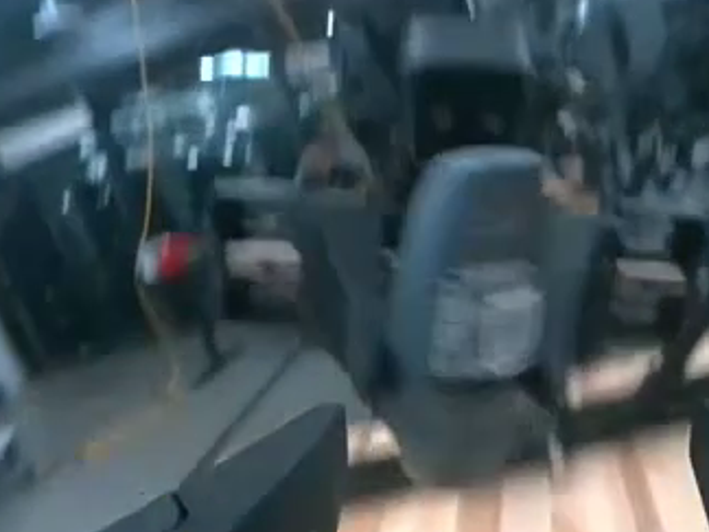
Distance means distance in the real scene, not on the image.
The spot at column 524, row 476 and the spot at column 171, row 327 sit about fifteen feet from each other.
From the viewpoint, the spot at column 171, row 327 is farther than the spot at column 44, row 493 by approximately three feet.
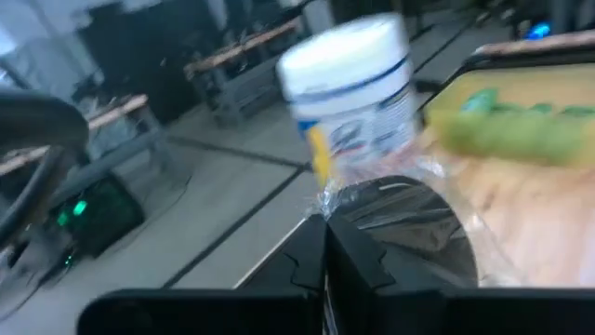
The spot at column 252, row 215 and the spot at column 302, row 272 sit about seven feet from each other.
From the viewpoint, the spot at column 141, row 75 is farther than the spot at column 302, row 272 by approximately twelve feet.
